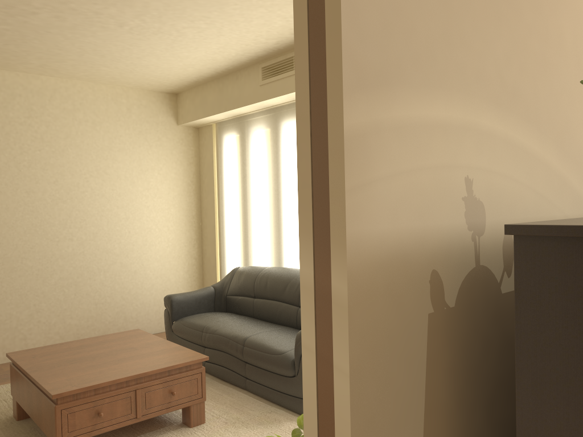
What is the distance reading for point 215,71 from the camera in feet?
17.8

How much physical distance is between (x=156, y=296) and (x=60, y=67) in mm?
2825

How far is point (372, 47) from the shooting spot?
32.1 inches

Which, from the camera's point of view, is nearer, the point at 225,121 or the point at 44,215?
the point at 44,215

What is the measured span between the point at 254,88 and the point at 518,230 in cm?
465

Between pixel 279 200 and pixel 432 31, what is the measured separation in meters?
4.49

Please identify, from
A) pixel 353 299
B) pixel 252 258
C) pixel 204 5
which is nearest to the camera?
pixel 353 299

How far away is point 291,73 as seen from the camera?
4.73m

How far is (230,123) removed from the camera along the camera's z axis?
604cm

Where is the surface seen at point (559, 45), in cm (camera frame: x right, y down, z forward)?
(69, -44, 130)

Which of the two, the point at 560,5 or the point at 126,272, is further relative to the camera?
the point at 126,272

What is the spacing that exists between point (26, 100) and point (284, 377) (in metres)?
3.95

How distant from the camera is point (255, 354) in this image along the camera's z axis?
4.03m

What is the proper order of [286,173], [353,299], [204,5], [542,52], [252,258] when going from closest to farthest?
[353,299] → [542,52] → [204,5] → [286,173] → [252,258]

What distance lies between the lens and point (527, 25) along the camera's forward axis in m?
1.18

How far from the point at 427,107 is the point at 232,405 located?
349 centimetres

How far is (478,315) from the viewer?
1035 millimetres

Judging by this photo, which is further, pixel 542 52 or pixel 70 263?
pixel 70 263

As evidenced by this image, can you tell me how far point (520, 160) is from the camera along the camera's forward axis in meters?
1.15

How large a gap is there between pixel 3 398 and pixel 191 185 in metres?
3.26

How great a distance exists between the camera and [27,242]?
5310 millimetres

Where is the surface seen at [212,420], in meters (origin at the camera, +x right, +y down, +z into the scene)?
(-0.57, 1.46, 3.64)

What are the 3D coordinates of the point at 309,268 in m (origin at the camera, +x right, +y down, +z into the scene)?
(0.03, 0.08, 0.84)
